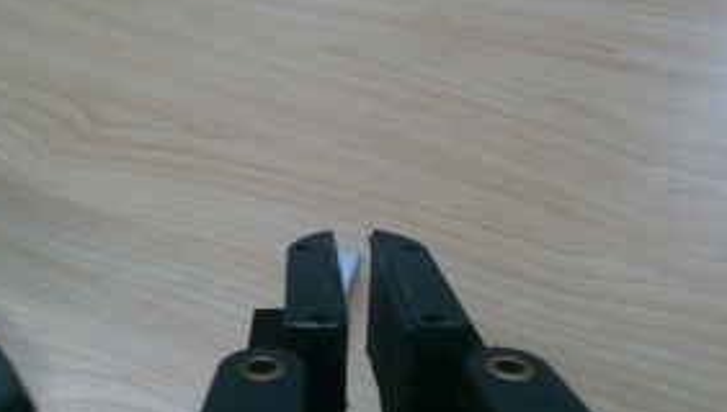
1. What distance is the spot at pixel (408, 73) from the camera at? A rough figure will do.
About 29 centimetres
2. Can you tell how far the spot at pixel (504, 127) is from the camera? A rough figure will do.
About 26 centimetres
3. In the actual world, the spot at pixel (504, 127) is how far from the spot at pixel (408, 73)? A rough figure will do.
About 6 centimetres
4. Is the spot at pixel (601, 114) set back farther from the camera than the spot at pixel (140, 374)? Yes or no?
Yes
5. Work out how far the spot at pixel (421, 145) is from the spot at pixel (601, 114). A rough figure will do.
About 9 centimetres
6. The spot at pixel (604, 88) is how far from the camera? A rough figure will do.
About 29 centimetres
